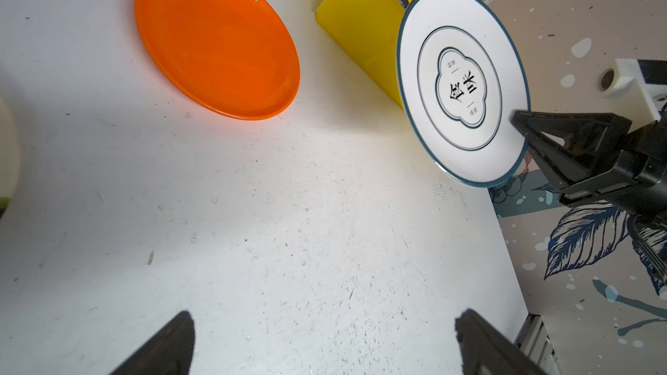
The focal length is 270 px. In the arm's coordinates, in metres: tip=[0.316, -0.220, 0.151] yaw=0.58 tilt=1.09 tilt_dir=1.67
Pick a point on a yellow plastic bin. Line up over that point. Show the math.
Yellow plastic bin: at (360, 12)
Going straight down, the gripper lands at: (198, 313)
Offset right in the picture ≈ 0.116 m
Offset up in the picture ≈ 0.320 m
Picture right, in the arm's axes = (cos(yaw), sin(yaw)) = (cos(0.58), sin(0.58)) = (0.836, 0.548)
Picture up, in the arm's axes = (-sin(yaw), cos(yaw)) = (-0.548, 0.836)
Move = offset right · picture right + offset up · picture up = 0.116 · (0.836, 0.548) + 0.320 · (-0.548, 0.836) = (-0.078, 0.331) m
New position = tip + move = (0.316, -0.220) + (-0.078, 0.331) = (0.238, 0.111) m
Distance to move = √((-0.078)² + 0.331²) = 0.340 m
Lined up already (within 0.02 m)? 0.340 ≥ 0.02, so no
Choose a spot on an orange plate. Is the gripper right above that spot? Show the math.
Orange plate: at (219, 42)
Going straight down, the gripper lands at: (198, 313)
Offset right in the picture ≈ -0.025 m (measured in the arm's xy plane; from this camera angle, the point appears right of the landing spot)
Offset up in the picture ≈ 0.219 m
Picture right, in the arm's axes = (cos(yaw), sin(yaw)) = (cos(0.58), sin(0.58)) = (0.836, 0.548)
Picture up, in the arm's axes = (-sin(yaw), cos(yaw)) = (-0.548, 0.836)
Move = offset right · picture right + offset up · picture up = -0.025 · (0.836, 0.548) + 0.219 · (-0.548, 0.836) = (-0.141, 0.169) m
New position = tip + move = (0.316, -0.220) + (-0.141, 0.169) = (0.175, -0.051) m
Distance to move = √((-0.141)² + 0.169²) = 0.220 m
Lined up (within 0.02 m)? 0.220 ≥ 0.02, so no
